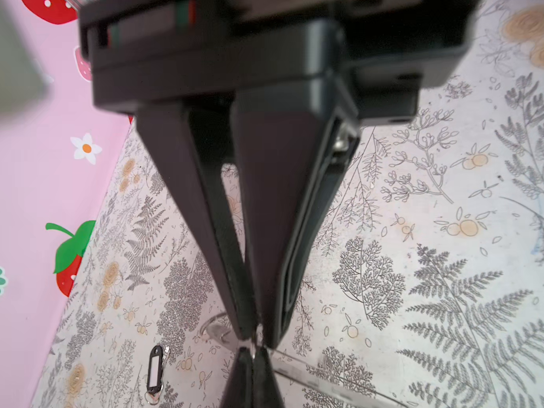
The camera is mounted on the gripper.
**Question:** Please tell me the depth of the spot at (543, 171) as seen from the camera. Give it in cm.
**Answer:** Roughly 21.6 cm.

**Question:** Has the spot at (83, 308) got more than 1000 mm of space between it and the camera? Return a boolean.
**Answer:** False

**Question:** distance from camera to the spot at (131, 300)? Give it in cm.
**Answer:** Estimated at 37.8 cm.

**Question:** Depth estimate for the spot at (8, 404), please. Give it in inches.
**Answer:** Close to 15.8 in.

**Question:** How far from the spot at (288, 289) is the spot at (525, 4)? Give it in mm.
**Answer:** Around 361 mm.

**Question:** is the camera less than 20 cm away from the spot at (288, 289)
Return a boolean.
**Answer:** True

